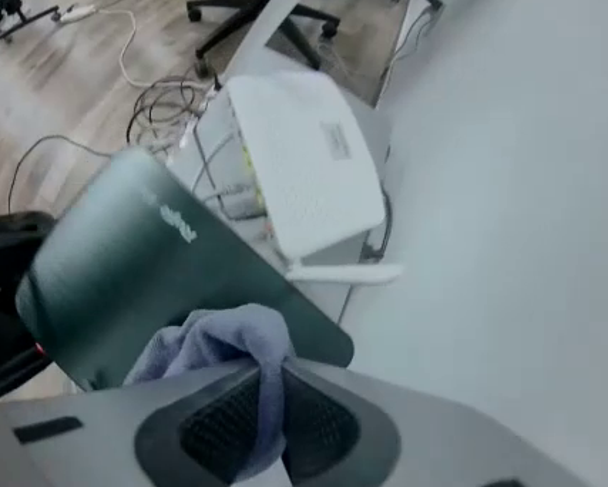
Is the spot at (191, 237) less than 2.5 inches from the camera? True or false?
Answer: False
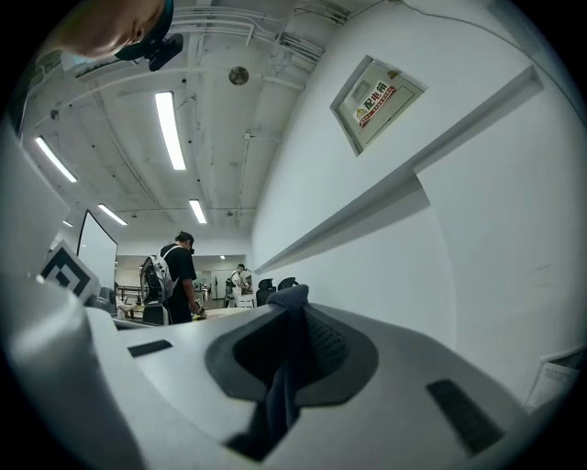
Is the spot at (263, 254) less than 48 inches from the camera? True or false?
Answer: False
